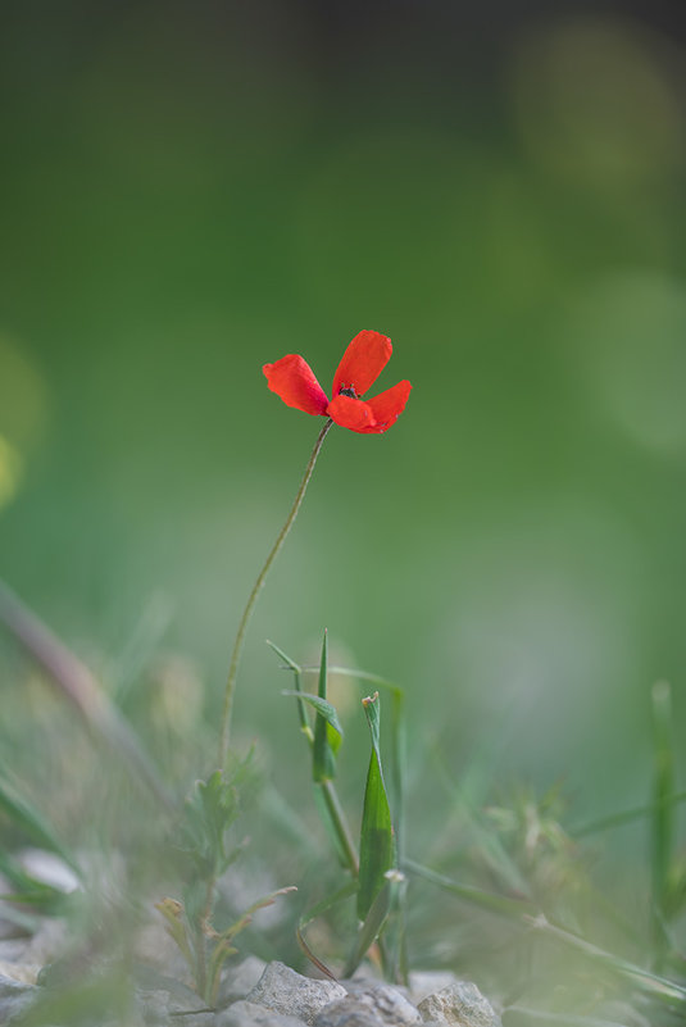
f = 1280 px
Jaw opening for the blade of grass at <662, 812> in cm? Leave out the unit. 0.6
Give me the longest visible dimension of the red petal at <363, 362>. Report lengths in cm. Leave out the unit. 2.1
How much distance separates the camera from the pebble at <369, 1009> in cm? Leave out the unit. 32.3
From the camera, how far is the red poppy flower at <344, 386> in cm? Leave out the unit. 35.0
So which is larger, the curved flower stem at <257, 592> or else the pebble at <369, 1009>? curved flower stem
